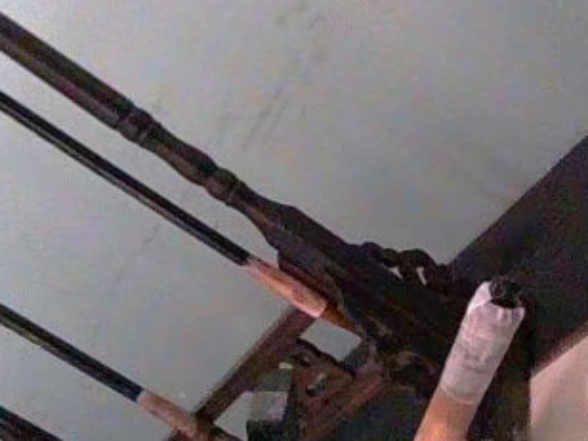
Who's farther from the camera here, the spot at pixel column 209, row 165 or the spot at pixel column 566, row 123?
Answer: The spot at pixel column 566, row 123
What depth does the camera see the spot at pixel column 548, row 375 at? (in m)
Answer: 0.319 metres
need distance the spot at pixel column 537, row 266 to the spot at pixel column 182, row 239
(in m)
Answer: 0.283 metres
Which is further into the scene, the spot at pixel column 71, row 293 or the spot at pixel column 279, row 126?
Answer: The spot at pixel column 71, row 293
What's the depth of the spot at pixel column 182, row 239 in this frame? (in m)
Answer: 0.579 metres
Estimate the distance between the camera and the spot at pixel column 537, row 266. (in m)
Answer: 0.390 metres
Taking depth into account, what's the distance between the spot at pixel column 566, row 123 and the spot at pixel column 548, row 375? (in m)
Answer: 0.171 metres
